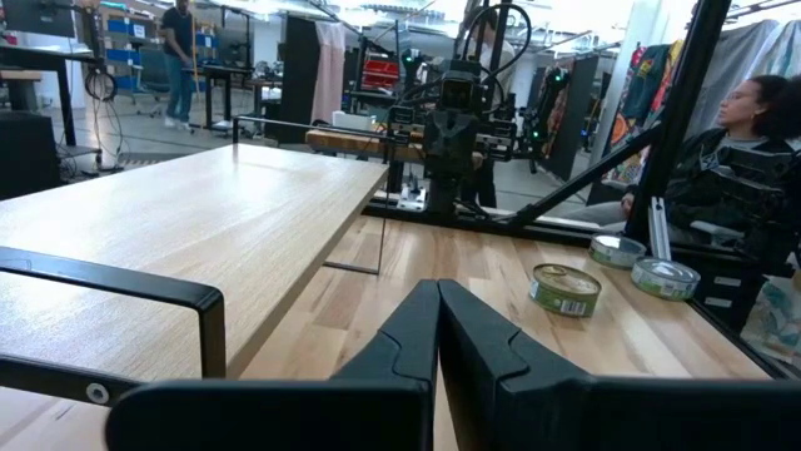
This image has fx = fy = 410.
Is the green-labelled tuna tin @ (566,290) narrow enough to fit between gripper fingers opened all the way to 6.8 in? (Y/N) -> Y
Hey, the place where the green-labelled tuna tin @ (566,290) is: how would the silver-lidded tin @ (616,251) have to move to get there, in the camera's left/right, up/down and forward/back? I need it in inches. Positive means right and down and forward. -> (-6.1, +1.5, -7.0)
